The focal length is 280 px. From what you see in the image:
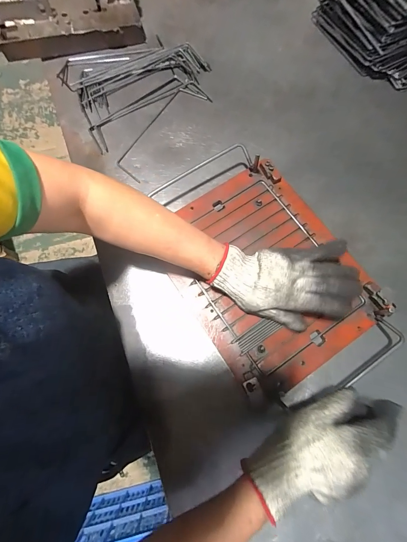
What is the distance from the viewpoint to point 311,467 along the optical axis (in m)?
0.26

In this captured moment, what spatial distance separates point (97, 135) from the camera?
495 mm

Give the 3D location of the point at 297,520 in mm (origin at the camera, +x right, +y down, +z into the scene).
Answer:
(115, 305, 338)

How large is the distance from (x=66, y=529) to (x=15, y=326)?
162 mm

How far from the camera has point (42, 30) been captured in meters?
0.52

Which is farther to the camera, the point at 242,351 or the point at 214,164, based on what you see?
the point at 214,164

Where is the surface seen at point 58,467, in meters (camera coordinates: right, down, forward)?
(-0.113, 0.153, 0.216)

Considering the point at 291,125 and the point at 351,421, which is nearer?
the point at 351,421

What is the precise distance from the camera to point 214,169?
1.541 feet

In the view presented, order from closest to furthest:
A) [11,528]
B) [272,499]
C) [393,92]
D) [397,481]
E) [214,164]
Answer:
[11,528], [272,499], [397,481], [214,164], [393,92]

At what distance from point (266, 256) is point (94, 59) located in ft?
1.72

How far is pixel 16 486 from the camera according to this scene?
0.18m

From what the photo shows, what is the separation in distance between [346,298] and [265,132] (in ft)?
1.07

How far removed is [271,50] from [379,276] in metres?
0.49

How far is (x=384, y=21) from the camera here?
1.577 feet

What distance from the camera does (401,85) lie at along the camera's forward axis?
529mm

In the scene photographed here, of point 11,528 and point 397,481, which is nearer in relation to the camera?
point 11,528

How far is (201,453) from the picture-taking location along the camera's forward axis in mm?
349

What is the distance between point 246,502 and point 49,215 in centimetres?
32.5

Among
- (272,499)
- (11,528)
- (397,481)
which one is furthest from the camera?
(397,481)

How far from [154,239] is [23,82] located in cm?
174.4

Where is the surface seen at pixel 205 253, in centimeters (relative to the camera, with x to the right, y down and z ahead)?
(0.2, -2.2, 34.8)

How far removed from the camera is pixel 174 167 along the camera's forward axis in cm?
47.5
